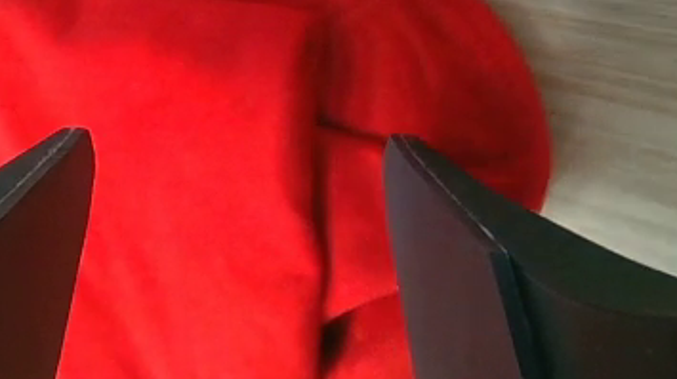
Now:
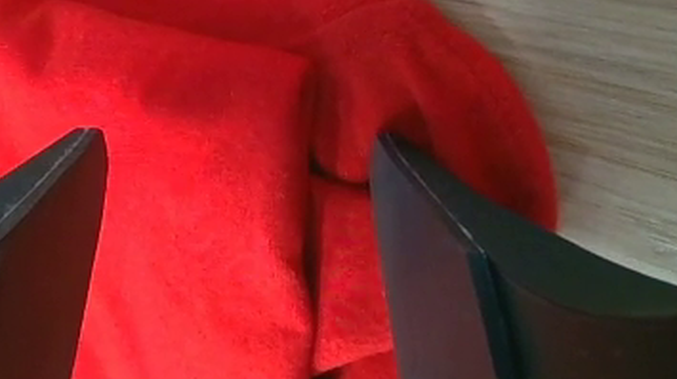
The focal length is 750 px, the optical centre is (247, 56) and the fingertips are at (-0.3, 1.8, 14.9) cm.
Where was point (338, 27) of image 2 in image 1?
out of view
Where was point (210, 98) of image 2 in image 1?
[223, 58]
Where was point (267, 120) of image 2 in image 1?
[277, 76]
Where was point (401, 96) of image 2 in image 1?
[401, 47]
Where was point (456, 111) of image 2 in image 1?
[453, 61]
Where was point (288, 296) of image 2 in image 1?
[299, 245]
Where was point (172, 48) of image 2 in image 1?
[188, 13]
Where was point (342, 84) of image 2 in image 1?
[347, 37]
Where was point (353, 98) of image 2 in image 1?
[357, 49]
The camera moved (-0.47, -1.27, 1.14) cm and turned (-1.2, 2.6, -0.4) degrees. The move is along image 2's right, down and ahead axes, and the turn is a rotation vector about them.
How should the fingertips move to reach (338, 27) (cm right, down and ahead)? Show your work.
In image 1: out of view, so can't triangulate
Depth by eye ≈ 14.4 cm
Right of the camera = (x − centre x) × depth ÷ focal length = (338 − 247) × 14.4 ÷ 750 = 1.7 cm
Down from the camera = (y − centre y) × depth ÷ focal length = (27 − 56) × 14.4 ÷ 750 = -0.6 cm
Offset = (right, down, depth) − fingertips = (1.7, -0.6, 14.4) − (-0.3, 1.8, 14.9) = (2.0, -2.4, -0.5) cm
Would the fingertips close on that exact spot? no
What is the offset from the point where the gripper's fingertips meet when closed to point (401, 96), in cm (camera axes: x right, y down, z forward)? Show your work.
In image 1: (401, 47)
Lens distortion: small
With the camera's turn undone = (401, 47) rotated by (1.2, -2.6, 0.4) degrees = (366, 32)
Disparity in y = 32 − 96 = -64 px
Pixels from centre = 32 − 56 = -24 px
Depth = (focal length × move down − pixels from centre × move ahead) ÷ disparity = (750 × (-1.27) − (-24) × 1.14) ÷ (-64) = (-952.5 − (-27.36)) ÷ (-64) = -925.14 ÷ (-64) = 14.5 cm
Right of the camera = (x − centre x) × depth ÷ focal length = (401 − 247) × 14.5 ÷ 750 = 3.0 cm
Down from the camera = (y − centre y) × depth ÷ focal length = (96 − 56) × 14.5 ÷ 750 = 0.8 cm
Offset = (right, down, depth) − fingertips = (3.0, 0.8, 14.5) − (-0.3, 1.8, 14.9) = (3.3, -1.0, -0.4) cm
Would the fingertips close on that exact spot? maybe
